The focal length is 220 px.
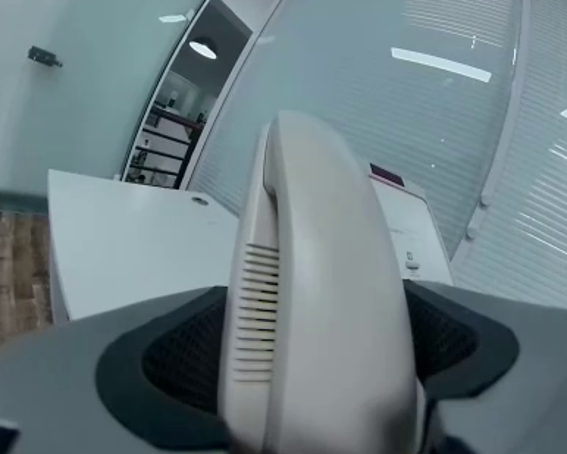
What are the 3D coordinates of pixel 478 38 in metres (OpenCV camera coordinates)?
(0.623, -0.565, 0.375)

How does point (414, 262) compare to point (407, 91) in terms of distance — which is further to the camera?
point (407, 91)

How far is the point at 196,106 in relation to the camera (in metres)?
2.70

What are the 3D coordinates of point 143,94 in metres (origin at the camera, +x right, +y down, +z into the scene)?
(-1.040, -0.879, 1.271)

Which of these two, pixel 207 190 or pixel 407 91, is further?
pixel 207 190

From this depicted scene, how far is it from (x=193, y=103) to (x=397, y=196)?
129.66 inches

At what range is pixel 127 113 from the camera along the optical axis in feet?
4.16

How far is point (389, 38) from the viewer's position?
524 millimetres

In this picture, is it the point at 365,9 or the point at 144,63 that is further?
the point at 144,63

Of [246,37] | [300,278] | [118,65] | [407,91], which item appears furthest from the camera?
[246,37]

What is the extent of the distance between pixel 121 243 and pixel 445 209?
30.06 inches

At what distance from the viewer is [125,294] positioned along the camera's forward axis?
0.974 feet

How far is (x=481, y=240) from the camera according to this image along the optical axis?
472 millimetres

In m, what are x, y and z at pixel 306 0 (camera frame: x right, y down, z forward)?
(0.078, -1.009, 0.665)

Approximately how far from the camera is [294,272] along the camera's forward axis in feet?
0.23

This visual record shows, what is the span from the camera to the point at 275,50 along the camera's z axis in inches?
29.87

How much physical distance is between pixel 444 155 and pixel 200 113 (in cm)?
313.9

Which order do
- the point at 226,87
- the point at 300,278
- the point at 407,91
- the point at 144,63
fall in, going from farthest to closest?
1. the point at 144,63
2. the point at 226,87
3. the point at 407,91
4. the point at 300,278

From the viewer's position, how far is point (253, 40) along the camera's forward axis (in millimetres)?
810

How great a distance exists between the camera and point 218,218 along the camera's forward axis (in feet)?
2.36

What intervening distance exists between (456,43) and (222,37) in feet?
8.93

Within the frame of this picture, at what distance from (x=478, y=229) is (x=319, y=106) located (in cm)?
63.3

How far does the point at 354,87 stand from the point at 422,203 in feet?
2.20
